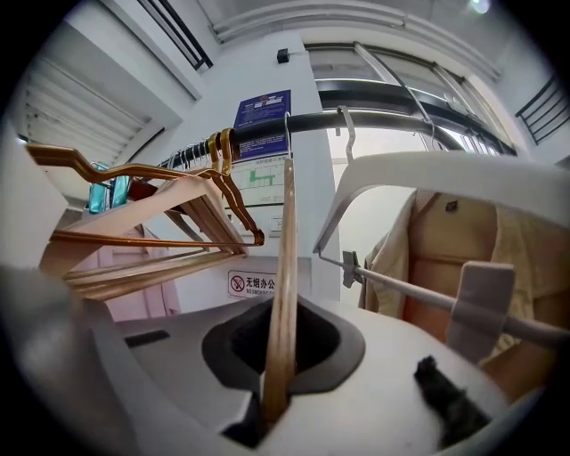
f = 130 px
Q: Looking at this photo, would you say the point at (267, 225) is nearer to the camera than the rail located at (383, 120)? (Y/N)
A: N.
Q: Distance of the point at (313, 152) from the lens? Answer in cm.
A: Roughly 46.9 cm.
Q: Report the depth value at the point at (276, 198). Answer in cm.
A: Roughly 46.7 cm.
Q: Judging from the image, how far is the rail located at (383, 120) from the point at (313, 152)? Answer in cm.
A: Roughly 36.5 cm.
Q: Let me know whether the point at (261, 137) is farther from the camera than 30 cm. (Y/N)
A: N.
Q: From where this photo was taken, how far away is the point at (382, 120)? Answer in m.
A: Roughly 0.132 m.
